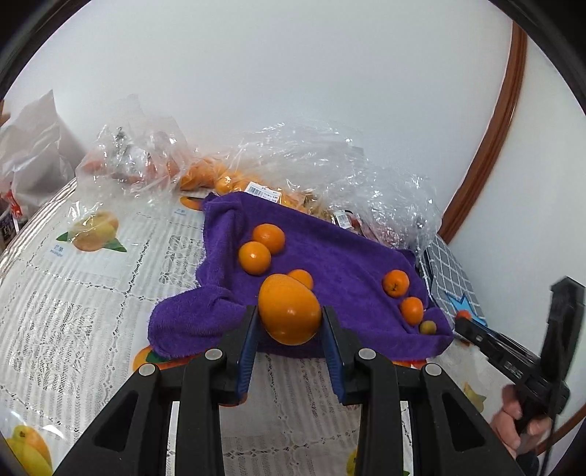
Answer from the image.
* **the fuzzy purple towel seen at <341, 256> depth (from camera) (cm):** 34.8
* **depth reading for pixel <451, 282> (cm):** 43.2
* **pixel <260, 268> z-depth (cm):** 22.5
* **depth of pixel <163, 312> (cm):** 13.3
